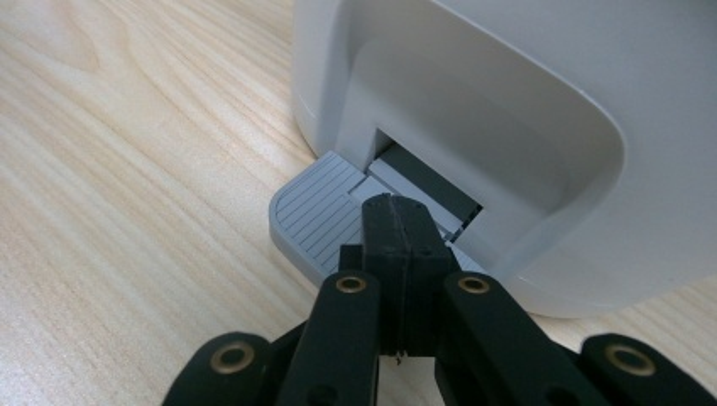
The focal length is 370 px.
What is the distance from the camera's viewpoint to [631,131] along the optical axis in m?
0.063

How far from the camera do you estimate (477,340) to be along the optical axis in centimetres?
5.4

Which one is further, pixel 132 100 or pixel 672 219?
pixel 132 100

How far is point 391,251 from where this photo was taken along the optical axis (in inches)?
2.94

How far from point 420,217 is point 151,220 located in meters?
0.083

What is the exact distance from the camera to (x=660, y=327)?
13.1 cm

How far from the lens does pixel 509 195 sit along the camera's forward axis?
0.095m

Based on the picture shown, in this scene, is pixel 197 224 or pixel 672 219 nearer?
pixel 672 219

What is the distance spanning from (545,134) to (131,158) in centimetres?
12.8

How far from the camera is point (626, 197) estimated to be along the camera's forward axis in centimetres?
7.1

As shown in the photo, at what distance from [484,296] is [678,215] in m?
0.042

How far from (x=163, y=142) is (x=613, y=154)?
0.445ft

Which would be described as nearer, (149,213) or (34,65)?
(149,213)

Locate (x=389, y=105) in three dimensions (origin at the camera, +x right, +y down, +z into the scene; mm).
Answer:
(9, -28, 104)

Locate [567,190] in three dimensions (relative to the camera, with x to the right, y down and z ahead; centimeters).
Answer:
(4.7, -0.3, 8.1)

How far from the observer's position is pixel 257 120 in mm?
149

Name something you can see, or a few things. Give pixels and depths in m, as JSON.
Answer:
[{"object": "pedal", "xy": [317, 215], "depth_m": 0.113}]

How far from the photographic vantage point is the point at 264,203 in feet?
0.416
